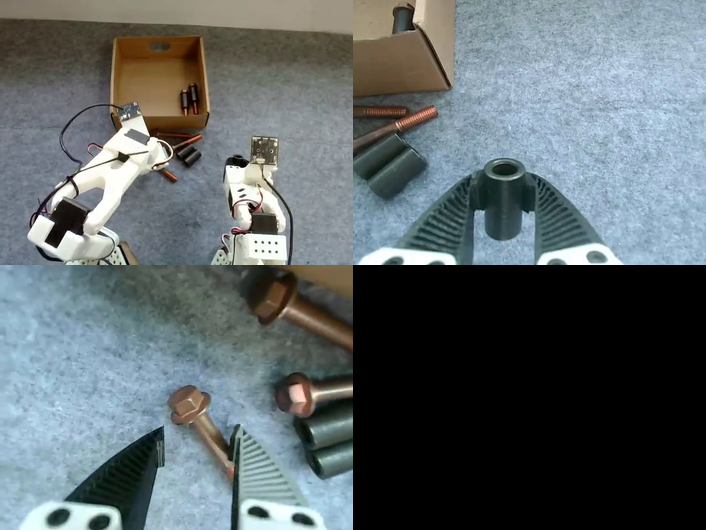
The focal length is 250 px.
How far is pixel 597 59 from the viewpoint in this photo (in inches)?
8.47

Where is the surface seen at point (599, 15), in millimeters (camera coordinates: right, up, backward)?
(63, 110, -237)

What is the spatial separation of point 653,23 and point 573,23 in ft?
0.245

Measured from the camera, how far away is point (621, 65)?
0.698 ft

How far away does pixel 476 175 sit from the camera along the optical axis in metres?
0.116

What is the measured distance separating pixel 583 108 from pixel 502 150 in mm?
71

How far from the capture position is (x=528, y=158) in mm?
185

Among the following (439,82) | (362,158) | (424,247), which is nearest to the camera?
(424,247)

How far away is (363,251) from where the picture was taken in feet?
0.522

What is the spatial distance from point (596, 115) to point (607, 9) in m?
0.116

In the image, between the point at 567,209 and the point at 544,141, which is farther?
the point at 544,141

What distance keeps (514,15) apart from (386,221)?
0.199m

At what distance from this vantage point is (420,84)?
19.1cm

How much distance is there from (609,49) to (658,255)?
0.164 m

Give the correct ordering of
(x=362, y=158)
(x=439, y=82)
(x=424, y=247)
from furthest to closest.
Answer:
(x=439, y=82), (x=362, y=158), (x=424, y=247)

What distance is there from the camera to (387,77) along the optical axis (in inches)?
6.93

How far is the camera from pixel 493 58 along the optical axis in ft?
0.707

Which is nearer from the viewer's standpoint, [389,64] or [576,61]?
[389,64]

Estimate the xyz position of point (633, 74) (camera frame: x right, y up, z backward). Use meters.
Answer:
(0.084, 0.048, -0.210)

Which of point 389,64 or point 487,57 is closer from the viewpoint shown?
point 389,64

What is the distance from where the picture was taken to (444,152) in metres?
0.187

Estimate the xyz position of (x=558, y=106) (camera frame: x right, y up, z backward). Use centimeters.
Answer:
(1.9, 2.1, -20.0)
